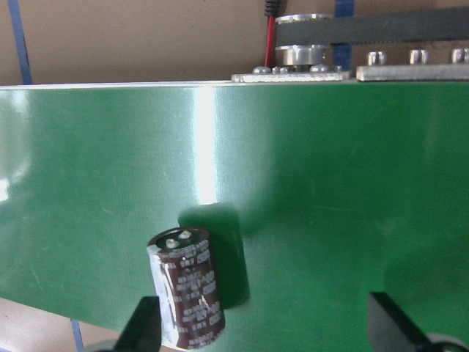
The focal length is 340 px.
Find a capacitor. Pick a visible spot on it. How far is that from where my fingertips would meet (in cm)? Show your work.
Where the fingertips would meet: at (261, 301), depth ≈ 16.0 cm
Capacitor: at (181, 260), depth ≈ 15.2 cm
Ahead = object depth − fingertip depth = 15.2 − 16.0 = -0.8 cm
Right of the fingertips ≈ -3.7 cm
Down from the fingertips ≈ -2.1 cm
Distance = √(ahead² + right² + down²) = √((-0.8)² + (-3.7)² + (-2.1)²) = 4.3 cm
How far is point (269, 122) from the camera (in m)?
0.147
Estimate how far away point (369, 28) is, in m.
0.134
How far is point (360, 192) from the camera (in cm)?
14.2
